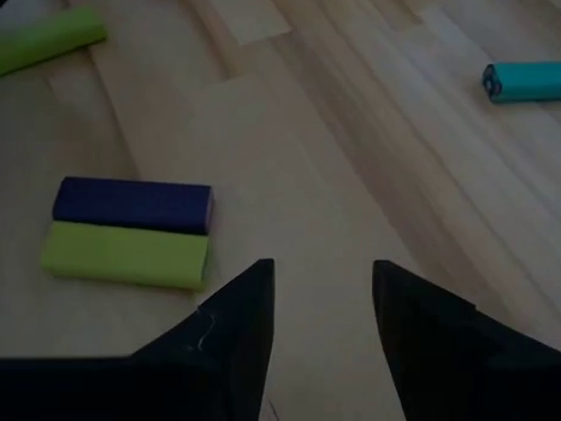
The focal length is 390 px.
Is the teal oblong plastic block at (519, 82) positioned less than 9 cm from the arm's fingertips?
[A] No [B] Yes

A

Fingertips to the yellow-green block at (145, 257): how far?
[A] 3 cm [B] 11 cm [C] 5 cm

B

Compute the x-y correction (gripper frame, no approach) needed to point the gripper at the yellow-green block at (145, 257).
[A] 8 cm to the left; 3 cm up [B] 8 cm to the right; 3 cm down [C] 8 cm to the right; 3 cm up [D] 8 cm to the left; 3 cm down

D

